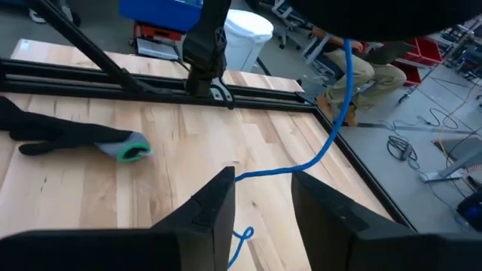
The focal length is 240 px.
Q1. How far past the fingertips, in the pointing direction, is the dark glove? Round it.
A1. 24 centimetres.

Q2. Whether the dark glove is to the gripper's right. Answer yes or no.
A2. No.

